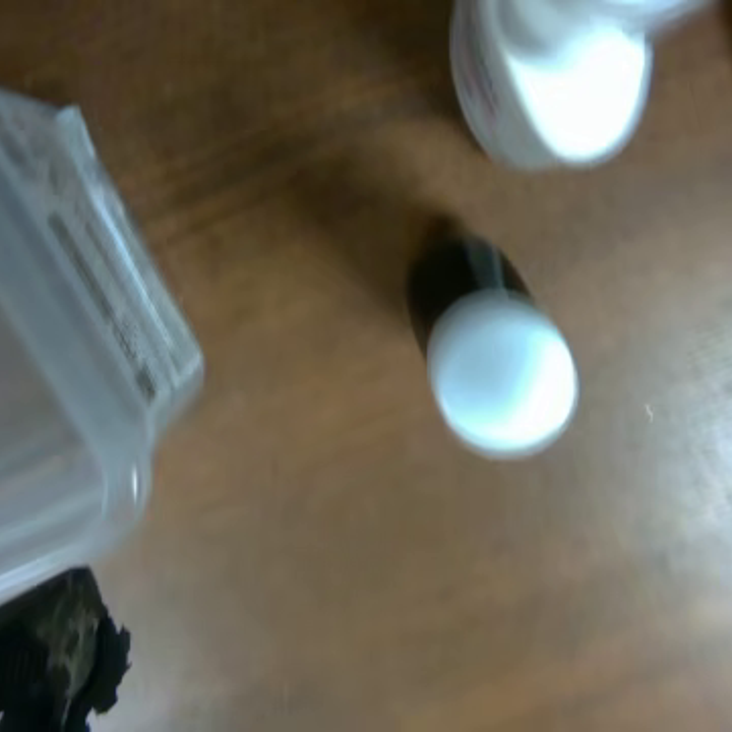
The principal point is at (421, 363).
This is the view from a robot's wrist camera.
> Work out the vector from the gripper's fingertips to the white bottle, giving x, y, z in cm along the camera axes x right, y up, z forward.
(2.5, 9.2, 2.8)
